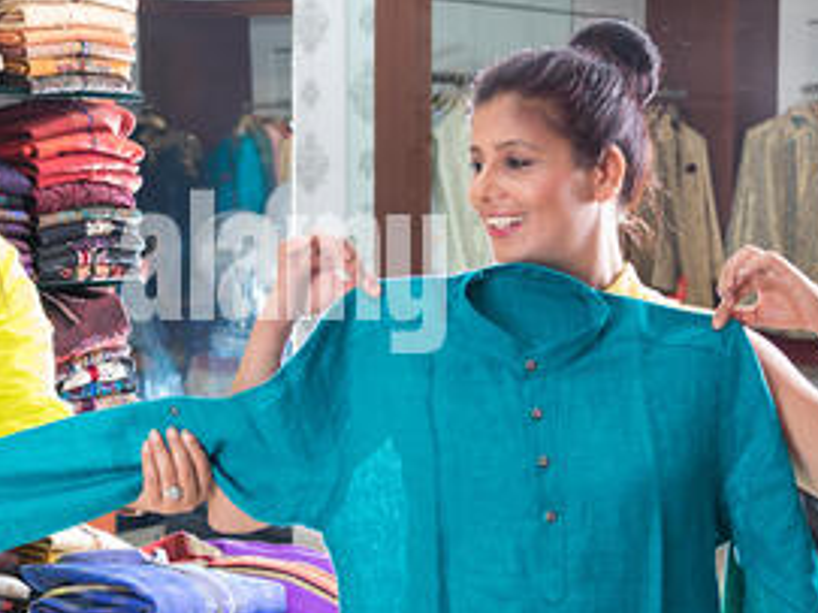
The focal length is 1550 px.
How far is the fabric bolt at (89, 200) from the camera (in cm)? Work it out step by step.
Opposite edges: (33, 200), (134, 193)
Actual span ≈ 20.3 cm
Span in the image = √((134 − 33)² + (200 − 193)²) = 101 px
Depth = focal length × actual span ÷ span in the image = 1550 × 20.3 ÷ 101 = 311.5 cm
